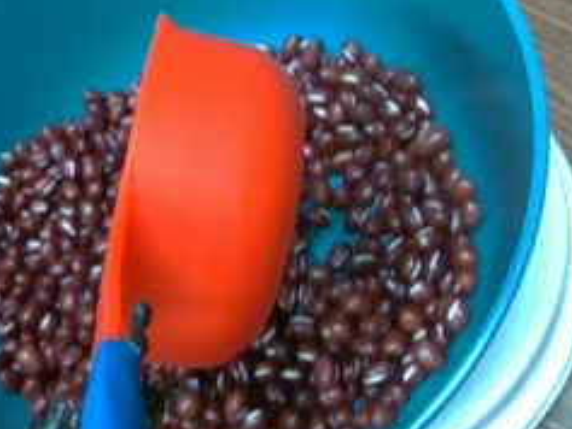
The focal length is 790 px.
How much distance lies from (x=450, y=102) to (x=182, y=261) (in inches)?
4.44

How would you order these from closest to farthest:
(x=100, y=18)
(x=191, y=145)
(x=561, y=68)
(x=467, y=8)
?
(x=191, y=145)
(x=467, y=8)
(x=100, y=18)
(x=561, y=68)

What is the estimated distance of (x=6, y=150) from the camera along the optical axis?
0.232 metres

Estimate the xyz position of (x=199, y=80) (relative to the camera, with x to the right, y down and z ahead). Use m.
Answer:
(-0.014, -0.022, 0.125)

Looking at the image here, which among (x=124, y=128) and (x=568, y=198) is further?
(x=124, y=128)

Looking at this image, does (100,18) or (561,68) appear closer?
(100,18)

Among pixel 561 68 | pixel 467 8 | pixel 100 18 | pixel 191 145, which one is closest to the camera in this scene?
pixel 191 145

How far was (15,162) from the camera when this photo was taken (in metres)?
0.232

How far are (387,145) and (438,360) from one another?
5.9cm

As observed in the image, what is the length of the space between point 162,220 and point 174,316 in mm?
16

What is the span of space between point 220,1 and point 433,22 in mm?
67

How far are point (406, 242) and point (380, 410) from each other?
1.64 inches

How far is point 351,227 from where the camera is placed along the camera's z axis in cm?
21.7

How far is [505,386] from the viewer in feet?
0.649

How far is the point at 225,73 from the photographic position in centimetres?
12.8

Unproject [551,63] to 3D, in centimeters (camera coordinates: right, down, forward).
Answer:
(8.3, -4.9, 27.0)

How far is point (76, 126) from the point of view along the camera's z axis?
9.55 inches

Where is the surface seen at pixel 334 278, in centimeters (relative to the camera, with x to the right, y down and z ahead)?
(1.1, 1.6, 20.9)

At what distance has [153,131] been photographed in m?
0.117

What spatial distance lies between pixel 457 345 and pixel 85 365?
94mm

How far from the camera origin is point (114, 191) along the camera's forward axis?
0.230 meters

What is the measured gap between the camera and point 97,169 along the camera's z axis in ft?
0.760

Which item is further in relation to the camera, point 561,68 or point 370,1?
point 561,68
